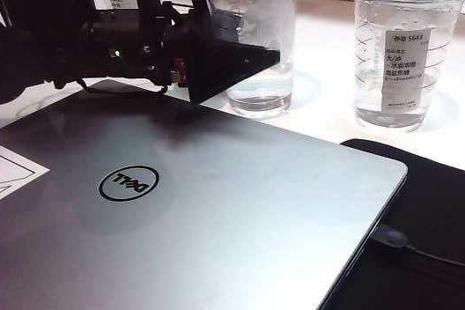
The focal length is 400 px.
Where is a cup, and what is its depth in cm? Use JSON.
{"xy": [402, 37], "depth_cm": 30.0}
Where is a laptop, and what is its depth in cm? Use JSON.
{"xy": [181, 232], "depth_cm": 24.1}
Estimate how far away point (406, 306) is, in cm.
21.7
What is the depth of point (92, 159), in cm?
30.3
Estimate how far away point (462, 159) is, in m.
0.33
